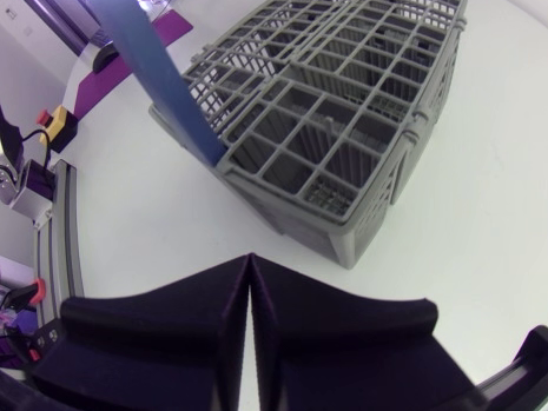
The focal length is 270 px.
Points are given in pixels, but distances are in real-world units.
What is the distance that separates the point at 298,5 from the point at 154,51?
155 mm

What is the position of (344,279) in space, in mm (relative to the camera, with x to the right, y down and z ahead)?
(54, 57, 195)

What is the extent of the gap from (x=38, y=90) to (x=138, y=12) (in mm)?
2618

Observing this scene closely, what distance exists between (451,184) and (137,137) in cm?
39.1

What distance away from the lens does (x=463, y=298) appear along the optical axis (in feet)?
0.518

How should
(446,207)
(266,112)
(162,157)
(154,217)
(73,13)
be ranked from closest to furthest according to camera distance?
(266,112), (446,207), (154,217), (162,157), (73,13)

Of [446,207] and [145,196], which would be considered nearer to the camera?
[446,207]

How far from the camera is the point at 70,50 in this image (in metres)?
1.693

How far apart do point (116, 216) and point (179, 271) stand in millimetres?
132

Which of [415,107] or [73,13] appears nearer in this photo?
[415,107]

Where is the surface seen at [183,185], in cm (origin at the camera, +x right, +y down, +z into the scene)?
(-9.8, -2.1, 27.9)

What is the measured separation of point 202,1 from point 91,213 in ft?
1.853

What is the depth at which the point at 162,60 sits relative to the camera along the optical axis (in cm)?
7.6

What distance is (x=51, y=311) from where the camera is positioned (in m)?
0.223

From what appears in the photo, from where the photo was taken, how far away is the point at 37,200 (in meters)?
0.277

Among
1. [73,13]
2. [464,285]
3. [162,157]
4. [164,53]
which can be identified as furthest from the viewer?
[73,13]

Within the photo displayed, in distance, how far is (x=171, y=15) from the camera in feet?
1.734

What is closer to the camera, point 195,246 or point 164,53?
point 164,53

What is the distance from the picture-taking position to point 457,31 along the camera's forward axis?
110 mm

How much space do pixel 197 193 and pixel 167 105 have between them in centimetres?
18.5

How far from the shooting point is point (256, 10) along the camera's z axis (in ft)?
0.565

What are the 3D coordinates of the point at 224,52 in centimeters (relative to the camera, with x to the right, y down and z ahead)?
(-3.3, -10.6, 16.2)

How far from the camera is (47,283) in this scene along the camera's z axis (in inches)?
9.49
